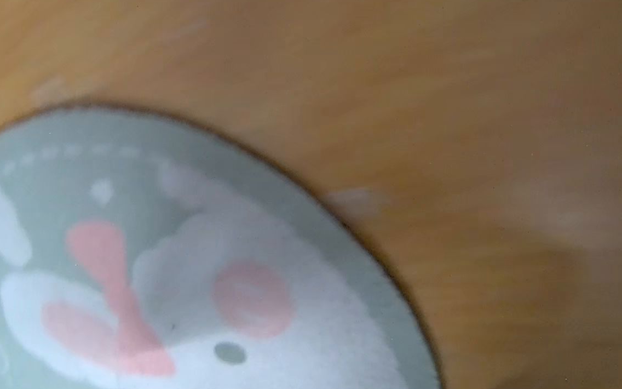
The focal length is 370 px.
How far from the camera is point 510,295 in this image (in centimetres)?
8.0

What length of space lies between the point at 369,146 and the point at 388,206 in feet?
0.039

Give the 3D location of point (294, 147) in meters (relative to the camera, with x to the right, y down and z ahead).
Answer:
(-0.004, -0.009, 0.077)

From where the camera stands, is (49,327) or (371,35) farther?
(49,327)

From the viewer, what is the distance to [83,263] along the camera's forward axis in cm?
9.2

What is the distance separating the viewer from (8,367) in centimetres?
11.2

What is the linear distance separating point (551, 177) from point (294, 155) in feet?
0.149

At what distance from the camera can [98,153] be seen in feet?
0.270

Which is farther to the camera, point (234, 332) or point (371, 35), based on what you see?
point (234, 332)

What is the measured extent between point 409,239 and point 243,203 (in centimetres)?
3.5

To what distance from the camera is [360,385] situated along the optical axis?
9.0 cm

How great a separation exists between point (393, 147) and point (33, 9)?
0.081 metres

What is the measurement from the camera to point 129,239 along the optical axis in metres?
0.087

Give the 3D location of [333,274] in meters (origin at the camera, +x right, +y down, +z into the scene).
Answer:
(0.005, 0.017, 0.083)

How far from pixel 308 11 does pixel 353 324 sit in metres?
0.061

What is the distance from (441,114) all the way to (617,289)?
0.045 metres

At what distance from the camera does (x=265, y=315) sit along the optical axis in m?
0.087

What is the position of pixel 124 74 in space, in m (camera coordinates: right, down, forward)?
(-0.041, -0.024, 0.077)

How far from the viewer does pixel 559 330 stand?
8.1 cm

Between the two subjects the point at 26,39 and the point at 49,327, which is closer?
the point at 26,39

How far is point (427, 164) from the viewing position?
0.075 m
